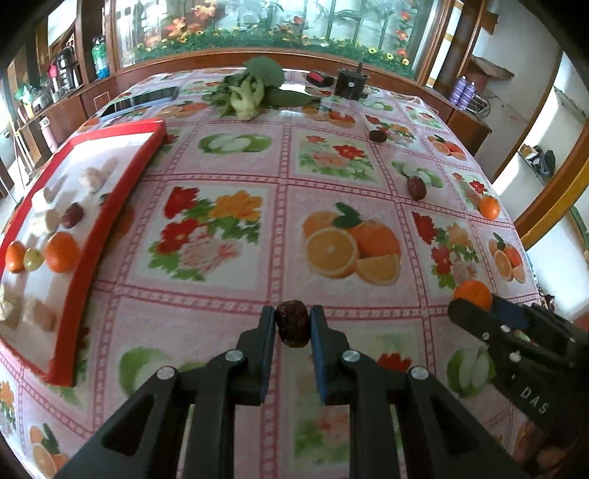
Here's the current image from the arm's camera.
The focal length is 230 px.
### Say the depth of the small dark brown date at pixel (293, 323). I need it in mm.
It's about 112mm away.

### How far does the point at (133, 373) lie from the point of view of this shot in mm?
Approximately 106mm.

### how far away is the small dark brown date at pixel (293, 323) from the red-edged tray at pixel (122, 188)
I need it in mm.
It's about 183mm.

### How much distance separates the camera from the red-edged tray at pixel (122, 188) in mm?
About 154mm.

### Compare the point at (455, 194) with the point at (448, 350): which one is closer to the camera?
The closer one is the point at (448, 350).

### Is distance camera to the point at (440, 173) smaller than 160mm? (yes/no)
No.

